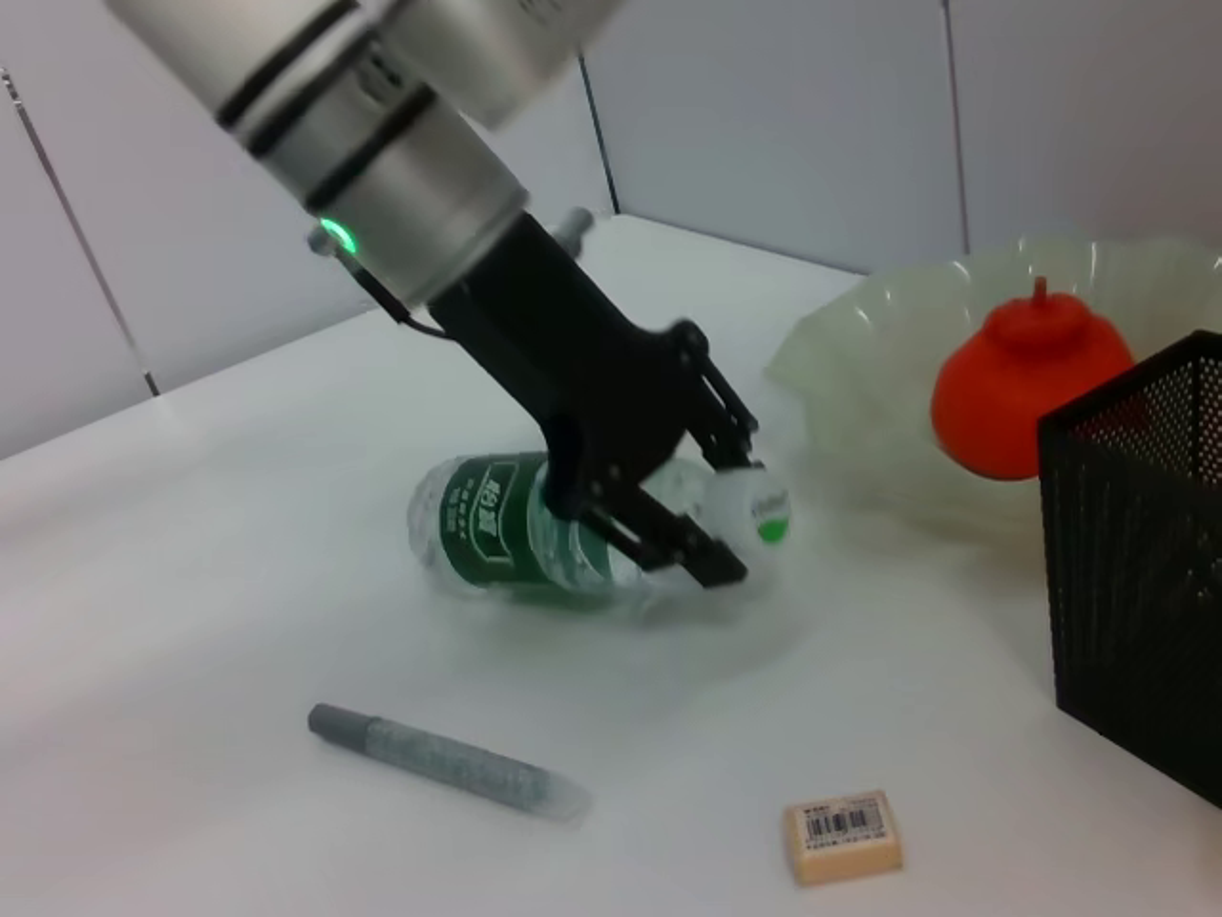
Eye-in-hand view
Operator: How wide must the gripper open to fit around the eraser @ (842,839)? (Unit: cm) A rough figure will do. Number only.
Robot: 2
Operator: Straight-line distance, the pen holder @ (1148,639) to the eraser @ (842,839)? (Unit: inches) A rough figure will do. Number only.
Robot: 4
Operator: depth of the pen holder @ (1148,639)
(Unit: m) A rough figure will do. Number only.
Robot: 0.34
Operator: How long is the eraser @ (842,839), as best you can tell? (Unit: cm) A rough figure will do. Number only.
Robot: 3
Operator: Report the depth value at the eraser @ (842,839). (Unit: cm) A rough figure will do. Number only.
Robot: 35
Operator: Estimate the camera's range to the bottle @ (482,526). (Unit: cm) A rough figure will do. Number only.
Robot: 48
